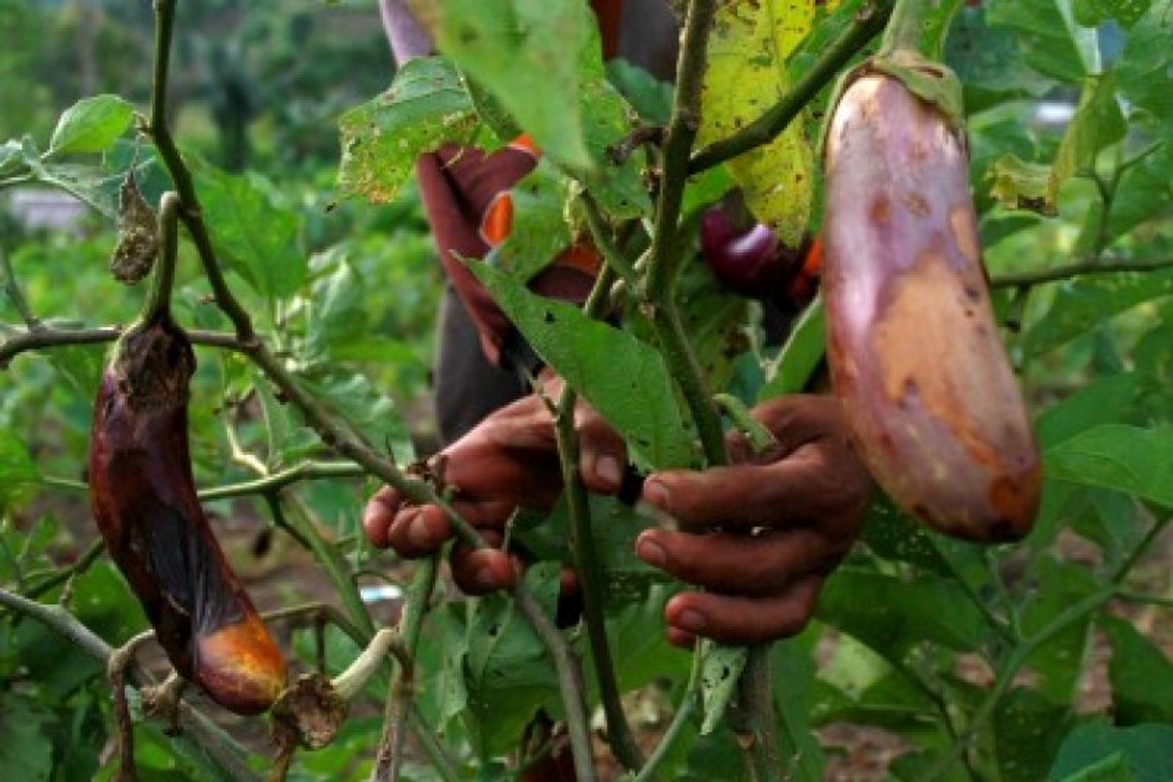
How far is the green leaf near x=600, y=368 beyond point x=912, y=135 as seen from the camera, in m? around 0.216 m
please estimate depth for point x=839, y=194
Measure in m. around 1.062 m
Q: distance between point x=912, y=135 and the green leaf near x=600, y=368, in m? around 0.259 m
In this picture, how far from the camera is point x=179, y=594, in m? around 1.223 m
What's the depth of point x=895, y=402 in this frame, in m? around 1.003 m
